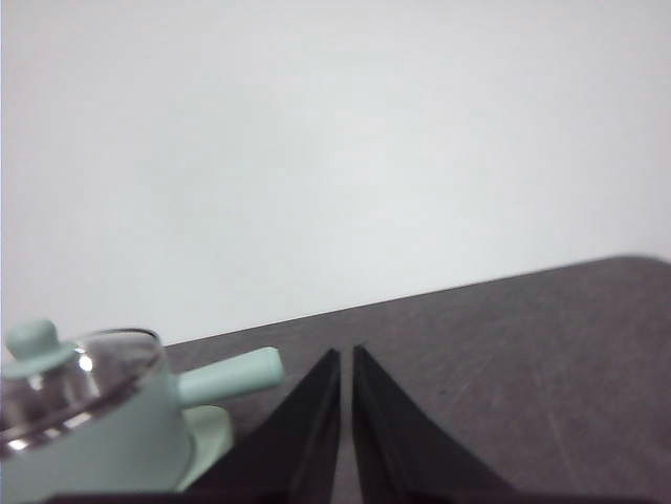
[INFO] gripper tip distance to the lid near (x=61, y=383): 29 cm
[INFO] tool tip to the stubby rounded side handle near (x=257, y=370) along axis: 20 cm
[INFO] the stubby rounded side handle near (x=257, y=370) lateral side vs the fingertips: Left
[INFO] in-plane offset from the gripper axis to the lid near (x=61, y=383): 19 cm to the left and 13 cm down
